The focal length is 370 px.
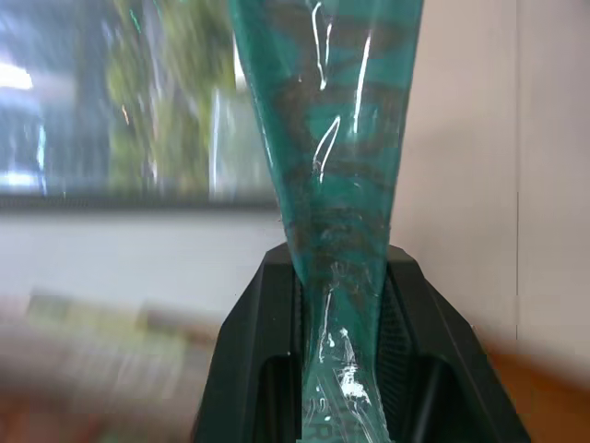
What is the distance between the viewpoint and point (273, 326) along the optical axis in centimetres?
6.1

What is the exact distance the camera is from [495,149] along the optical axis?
0.969ft

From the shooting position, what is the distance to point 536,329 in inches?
10.61

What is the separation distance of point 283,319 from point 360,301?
1.8cm

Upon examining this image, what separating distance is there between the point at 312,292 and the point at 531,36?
0.303 metres

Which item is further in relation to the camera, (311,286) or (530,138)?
(530,138)

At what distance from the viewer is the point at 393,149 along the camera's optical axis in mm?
71

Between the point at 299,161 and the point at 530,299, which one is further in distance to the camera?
the point at 530,299

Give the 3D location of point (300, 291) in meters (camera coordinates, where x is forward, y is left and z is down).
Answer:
(0.070, -0.001, 0.013)

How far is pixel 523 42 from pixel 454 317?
0.297 m

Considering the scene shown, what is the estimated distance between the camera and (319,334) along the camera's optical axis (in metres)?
0.075

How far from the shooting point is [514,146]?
0.926ft

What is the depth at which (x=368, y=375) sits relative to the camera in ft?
0.248

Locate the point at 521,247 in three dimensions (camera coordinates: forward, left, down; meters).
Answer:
(0.280, -0.174, 0.020)

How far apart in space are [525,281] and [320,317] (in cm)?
26.7

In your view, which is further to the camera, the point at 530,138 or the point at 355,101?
the point at 530,138

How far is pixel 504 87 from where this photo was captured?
11.31 inches

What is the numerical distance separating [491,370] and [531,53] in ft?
0.969

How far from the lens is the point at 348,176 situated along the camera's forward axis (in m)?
0.070

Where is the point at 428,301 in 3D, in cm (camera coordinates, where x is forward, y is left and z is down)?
(6.6, -2.4, 1.5)

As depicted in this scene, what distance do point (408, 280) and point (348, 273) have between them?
12mm
